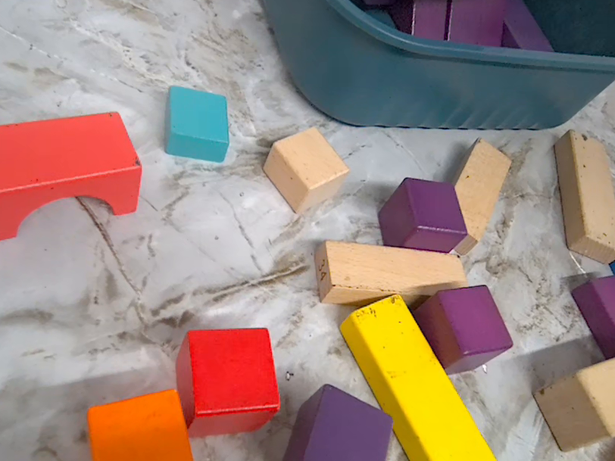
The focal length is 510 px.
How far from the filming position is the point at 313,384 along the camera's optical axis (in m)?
0.208

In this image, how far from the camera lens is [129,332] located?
18.9 centimetres

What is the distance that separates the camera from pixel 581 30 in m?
0.377

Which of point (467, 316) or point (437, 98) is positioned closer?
point (467, 316)

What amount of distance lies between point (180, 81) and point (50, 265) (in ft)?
0.389

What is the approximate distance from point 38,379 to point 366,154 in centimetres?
19.7

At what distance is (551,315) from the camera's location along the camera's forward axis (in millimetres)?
281

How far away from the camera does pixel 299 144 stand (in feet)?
0.808

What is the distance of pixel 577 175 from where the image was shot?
1.081 ft

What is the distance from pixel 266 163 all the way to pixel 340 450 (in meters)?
0.131

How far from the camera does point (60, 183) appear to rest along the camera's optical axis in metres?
0.181

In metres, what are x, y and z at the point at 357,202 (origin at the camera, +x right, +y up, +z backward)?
(0.024, 0.012, -0.269)

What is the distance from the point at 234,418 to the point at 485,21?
1.013ft

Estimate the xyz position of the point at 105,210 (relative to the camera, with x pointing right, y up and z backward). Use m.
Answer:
(-0.087, 0.007, -0.214)

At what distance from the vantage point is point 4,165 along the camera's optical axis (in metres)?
0.175

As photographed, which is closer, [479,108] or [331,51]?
[331,51]

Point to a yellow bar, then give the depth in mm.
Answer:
(423, 406), 205 mm

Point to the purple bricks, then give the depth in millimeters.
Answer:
(336,445), 175 millimeters

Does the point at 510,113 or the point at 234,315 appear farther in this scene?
the point at 510,113
